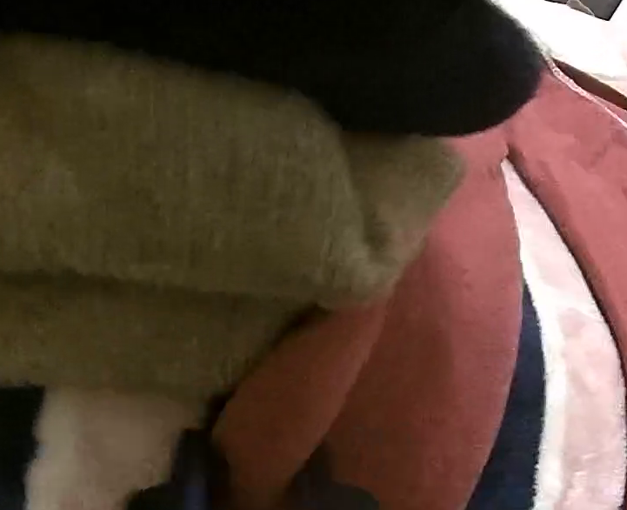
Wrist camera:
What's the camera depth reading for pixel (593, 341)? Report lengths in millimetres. 168
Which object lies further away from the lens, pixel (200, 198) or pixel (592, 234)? pixel (592, 234)
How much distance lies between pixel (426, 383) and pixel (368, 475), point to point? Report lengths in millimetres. 27
